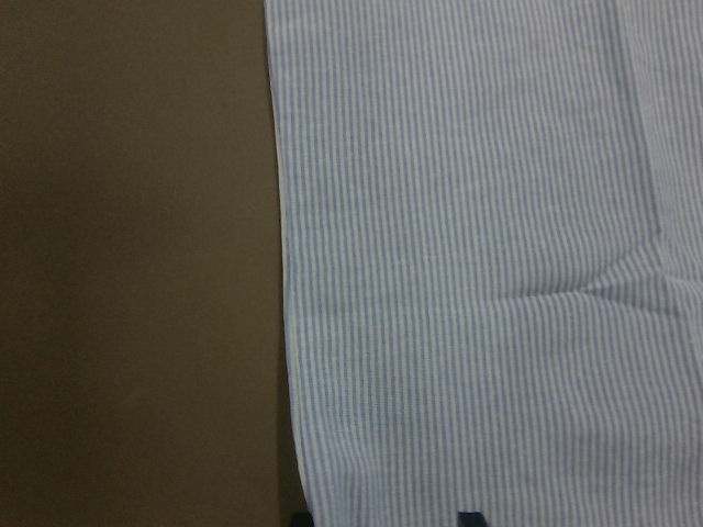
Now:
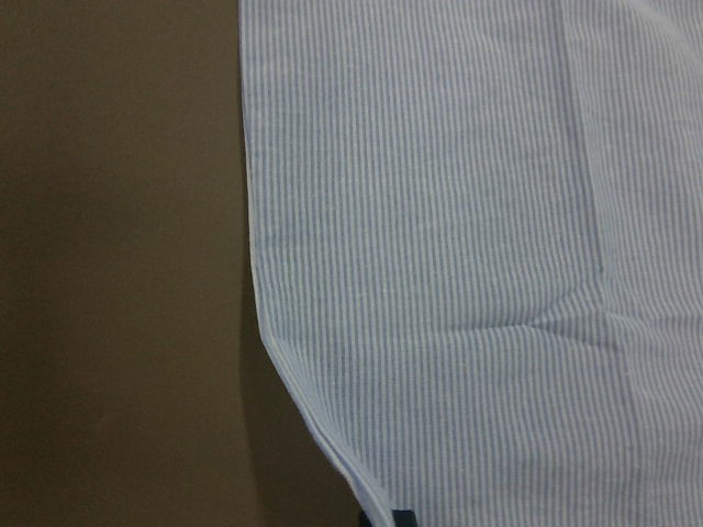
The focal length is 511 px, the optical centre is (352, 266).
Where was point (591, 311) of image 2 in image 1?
[649, 275]
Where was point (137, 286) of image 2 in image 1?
[165, 257]
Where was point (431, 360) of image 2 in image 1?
[477, 330]
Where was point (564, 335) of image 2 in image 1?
[619, 301]
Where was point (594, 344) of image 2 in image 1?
[653, 310]
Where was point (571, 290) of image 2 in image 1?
[626, 253]
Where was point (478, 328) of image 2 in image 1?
[526, 296]
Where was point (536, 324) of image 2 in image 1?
[589, 290]
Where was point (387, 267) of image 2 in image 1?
[427, 232]
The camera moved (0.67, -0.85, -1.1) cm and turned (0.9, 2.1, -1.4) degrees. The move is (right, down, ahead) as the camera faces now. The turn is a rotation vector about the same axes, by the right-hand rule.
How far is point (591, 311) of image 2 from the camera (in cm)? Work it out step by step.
In image 1: (649, 275)
Lens distortion: small
Corrected for the turn = (649, 275) rotated by (-0.9, -2.1, 1.4) degrees = (624, 290)
Disparity in x = 624 − 591 = 33 px
Pixels from centre = 624 − 352 = 272 px
Depth = (focal length × move right − pixels from centre × move ahead) / disparity = (511 × 0.67 − 272 × (-1.1)) / 33 = (342.37 − (-299.2)) / 33 = 641.57 / 33 = 19.4 cm
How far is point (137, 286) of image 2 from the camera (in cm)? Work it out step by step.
In image 1: (165, 257)
Lens distortion: small
Corrected for the turn = (165, 257) rotated by (-0.9, -2.1, 1.4) degrees = (144, 260)
Disparity in y = 260 − 286 = -26 px
Pixels from centre = 260 − 266 = -6 px
Depth = (focal length × move down − pixels from centre × move ahead) / disparity = (511 × (-0.85) − (-6) × (-1.1)) / (-26) = (-434.35 − 6.6) / (-26) = -440.95 / (-26) = 17.0 cm
